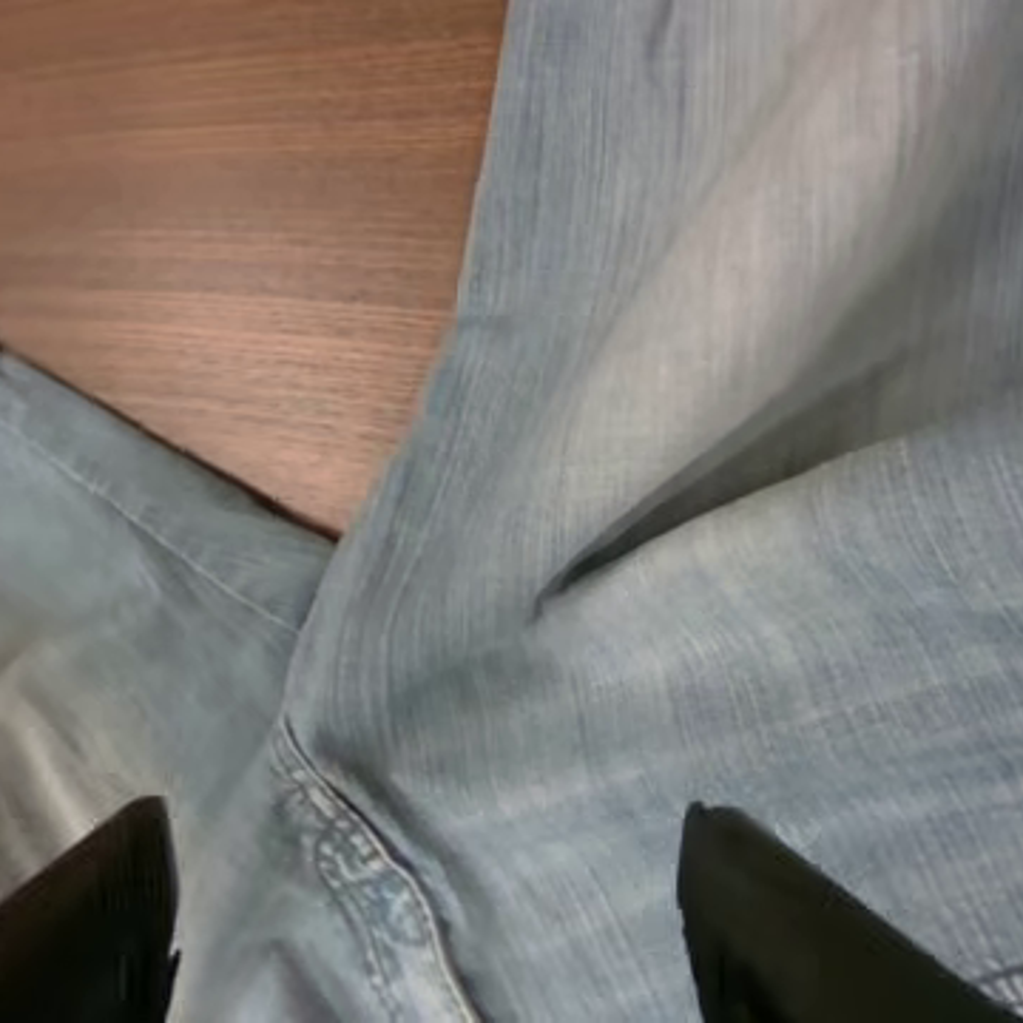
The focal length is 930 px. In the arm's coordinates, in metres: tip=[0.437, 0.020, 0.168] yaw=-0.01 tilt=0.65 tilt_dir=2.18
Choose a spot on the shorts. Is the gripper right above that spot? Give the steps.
Shorts: at (743, 484)
Spot straight below the gripper: (703, 687)
Error right in the image ≈ 0.010 m
Error up in the image ≈ 0.056 m
Image right, in the arm's axes = (cos(yaw), sin(yaw)) = (cos(-0.01), sin(-0.01)) = (1.000, -0.010)
Image up, in the arm's axes = (-sin(yaw), cos(yaw)) = (0.010, 1.000)
Move = error right × image right + error up × image up = 0.010 × (1.000, -0.010) + 0.056 × (0.010, 1.000) = (0.011, 0.056) m
New position = tip + move = (0.437, 0.020) + (0.011, 0.056) = (0.448, 0.076) m
Distance to move = √(0.011² + 0.056²) = 0.057 m
Lined up (within 0.02 m)? 0.057 ≥ 0.02, so no
